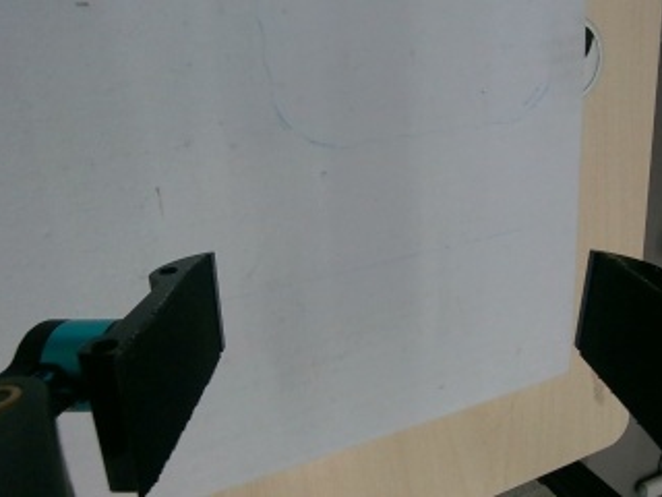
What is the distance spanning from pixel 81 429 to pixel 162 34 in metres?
0.20

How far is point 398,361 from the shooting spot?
11.43 inches

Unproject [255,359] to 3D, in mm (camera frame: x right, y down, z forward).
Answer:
(-43, 63, 259)

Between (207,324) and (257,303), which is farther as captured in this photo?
(257,303)

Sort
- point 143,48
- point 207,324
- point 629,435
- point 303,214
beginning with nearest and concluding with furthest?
point 207,324
point 143,48
point 303,214
point 629,435

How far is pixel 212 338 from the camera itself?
105mm

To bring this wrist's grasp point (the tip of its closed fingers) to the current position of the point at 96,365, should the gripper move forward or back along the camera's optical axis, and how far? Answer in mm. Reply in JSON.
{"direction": "back", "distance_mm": 46}

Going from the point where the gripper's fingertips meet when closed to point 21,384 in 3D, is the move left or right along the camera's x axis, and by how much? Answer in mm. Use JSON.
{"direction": "left", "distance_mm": 56}

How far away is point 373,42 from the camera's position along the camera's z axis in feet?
0.78

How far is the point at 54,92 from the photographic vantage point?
20.1 cm

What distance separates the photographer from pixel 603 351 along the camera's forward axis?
0.319ft

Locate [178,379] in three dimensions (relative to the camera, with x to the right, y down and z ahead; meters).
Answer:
(-0.028, 0.024, 0.085)

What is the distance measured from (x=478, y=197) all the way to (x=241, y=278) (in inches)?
6.04

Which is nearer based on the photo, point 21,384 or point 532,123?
point 21,384

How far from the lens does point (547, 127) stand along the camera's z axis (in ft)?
0.93

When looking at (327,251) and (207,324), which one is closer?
(207,324)

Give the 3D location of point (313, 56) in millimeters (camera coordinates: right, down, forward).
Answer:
(-9, -98, 230)

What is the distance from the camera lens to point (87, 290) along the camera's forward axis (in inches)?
8.82

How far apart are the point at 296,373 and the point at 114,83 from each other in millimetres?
179

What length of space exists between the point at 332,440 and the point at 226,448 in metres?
0.07

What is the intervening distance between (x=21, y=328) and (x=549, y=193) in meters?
0.31

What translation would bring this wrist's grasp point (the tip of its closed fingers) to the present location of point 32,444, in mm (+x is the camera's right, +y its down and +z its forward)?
(-48, 16, -60)

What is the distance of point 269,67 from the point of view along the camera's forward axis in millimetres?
225

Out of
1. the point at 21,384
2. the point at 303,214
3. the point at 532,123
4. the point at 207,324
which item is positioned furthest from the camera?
the point at 532,123

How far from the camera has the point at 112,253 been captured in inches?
8.79

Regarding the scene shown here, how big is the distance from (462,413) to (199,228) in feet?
0.80

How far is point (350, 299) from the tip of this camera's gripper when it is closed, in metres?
0.16
